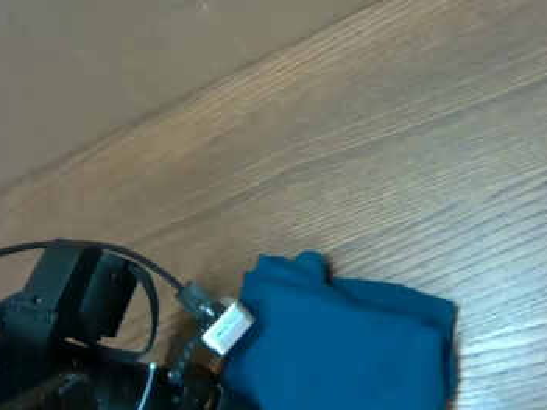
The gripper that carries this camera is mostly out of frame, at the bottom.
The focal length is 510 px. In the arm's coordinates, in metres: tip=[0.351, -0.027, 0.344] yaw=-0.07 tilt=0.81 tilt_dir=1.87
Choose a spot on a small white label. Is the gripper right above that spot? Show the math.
Small white label: pixel (225, 326)
Going straight down, the gripper lands at: (485, 383)
Offset right in the image ≈ -0.189 m
Offset up in the image ≈ 0.043 m
Image right, in the arm's axes = (cos(yaw), sin(yaw)) = (cos(-0.07), sin(-0.07)) = (0.998, -0.070)
Image up, in the arm's axes = (-sin(yaw), cos(yaw)) = (0.070, 0.998)
Move = offset right * image right + offset up * image up = -0.189 * (0.998, -0.070) + 0.043 * (0.070, 0.998) = (-0.186, 0.056) m
New position = tip + move = (0.351, -0.027) + (-0.186, 0.056) = (0.165, 0.029) m
Length of the move = sqrt((-0.186)^2 + 0.056^2) = 0.194 m
Lined up (within 0.02 m)? 0.194 >= 0.02, so no
